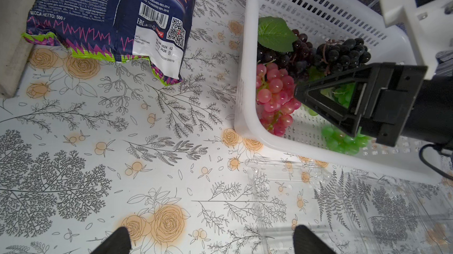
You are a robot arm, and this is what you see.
How should the jaws travel relative to themselves to get to the basket at <317, 9>? No need to be exact. Spell it out.
Answer: eighteen centimetres right, then thirteen centimetres up, then thirty centimetres forward
Which way is the green leaf at <276, 36> from the gripper, left or right?
Answer: right
With 16 centimetres more along my pointing direction, would I still be short of the green leaf at <276, 36>? Answer yes or no.
Answer: yes
